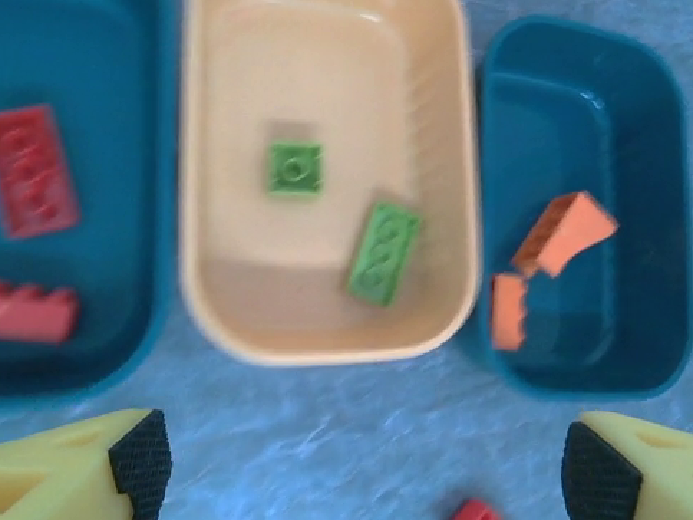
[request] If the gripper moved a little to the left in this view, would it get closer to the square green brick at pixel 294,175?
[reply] yes
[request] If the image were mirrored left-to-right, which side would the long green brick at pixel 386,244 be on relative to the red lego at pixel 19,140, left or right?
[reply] left
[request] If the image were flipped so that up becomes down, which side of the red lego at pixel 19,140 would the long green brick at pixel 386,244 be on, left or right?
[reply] right
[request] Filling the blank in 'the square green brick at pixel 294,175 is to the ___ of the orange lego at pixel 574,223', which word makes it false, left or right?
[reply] right
